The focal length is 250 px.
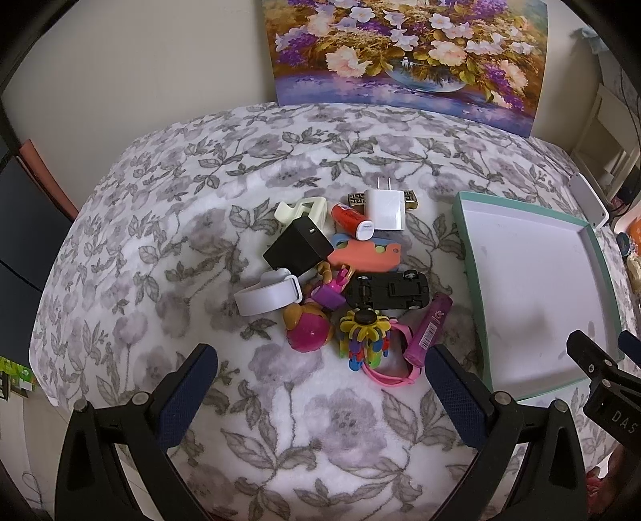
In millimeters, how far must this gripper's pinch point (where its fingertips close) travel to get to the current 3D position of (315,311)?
69

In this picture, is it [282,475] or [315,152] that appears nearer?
[282,475]

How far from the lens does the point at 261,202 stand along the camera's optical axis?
0.991ft

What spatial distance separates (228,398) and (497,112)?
0.68m

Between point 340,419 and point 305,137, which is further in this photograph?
point 305,137

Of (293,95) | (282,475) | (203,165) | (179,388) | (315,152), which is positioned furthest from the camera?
(293,95)

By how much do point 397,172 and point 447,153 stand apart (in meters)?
0.11

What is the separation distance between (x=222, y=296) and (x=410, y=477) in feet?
0.84

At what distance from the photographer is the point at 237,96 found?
18.15 inches

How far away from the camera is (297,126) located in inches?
15.23

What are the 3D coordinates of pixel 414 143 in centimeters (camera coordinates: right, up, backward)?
(14.6, 20.4, -32.1)

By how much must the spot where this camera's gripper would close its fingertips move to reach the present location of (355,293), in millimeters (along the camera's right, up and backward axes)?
(31, 19, -82)

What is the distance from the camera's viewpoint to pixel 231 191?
0.31 meters

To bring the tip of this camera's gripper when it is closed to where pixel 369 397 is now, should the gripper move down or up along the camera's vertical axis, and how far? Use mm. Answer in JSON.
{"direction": "down", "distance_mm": 69}

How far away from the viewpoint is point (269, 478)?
15.9 cm

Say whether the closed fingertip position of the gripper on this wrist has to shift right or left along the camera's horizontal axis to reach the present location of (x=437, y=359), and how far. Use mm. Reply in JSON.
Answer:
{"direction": "right", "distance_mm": 52}

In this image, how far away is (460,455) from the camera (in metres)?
0.15

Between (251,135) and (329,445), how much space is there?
1.564 ft

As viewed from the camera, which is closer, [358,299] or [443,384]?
[443,384]

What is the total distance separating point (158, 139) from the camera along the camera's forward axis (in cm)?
46.7

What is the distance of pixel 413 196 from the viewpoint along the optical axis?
0.871ft

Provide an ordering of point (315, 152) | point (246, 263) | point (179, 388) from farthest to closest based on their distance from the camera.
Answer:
1. point (315, 152)
2. point (246, 263)
3. point (179, 388)

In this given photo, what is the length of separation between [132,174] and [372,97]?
549mm

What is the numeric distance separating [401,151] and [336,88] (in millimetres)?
229

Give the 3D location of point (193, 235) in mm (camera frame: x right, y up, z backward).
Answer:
(-164, 52, -288)

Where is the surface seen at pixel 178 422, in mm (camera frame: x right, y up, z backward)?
(-50, -52, -65)

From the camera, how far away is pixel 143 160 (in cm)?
42.7
